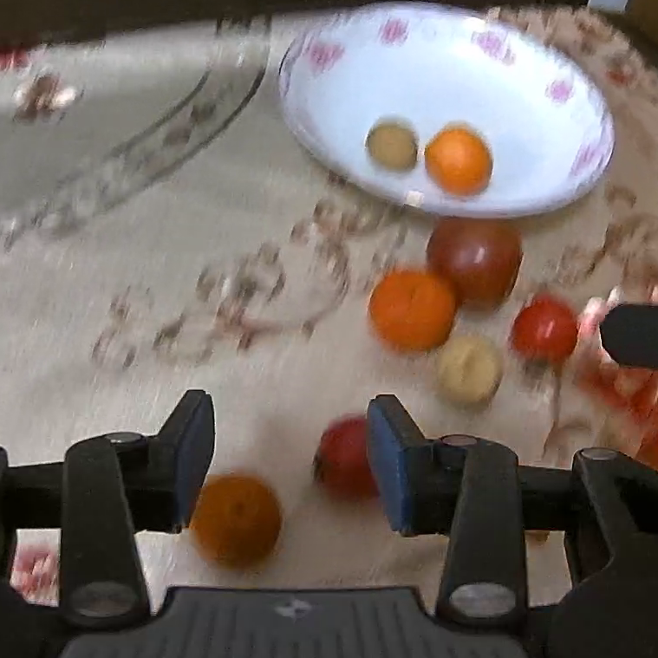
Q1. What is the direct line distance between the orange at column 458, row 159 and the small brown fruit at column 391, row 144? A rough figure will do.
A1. 4 cm

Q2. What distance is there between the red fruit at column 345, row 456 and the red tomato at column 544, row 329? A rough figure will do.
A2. 10 cm

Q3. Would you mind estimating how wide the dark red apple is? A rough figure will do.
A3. 4 cm

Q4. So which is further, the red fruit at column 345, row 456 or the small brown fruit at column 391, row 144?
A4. The small brown fruit

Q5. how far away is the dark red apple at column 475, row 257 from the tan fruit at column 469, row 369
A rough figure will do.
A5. 5 cm

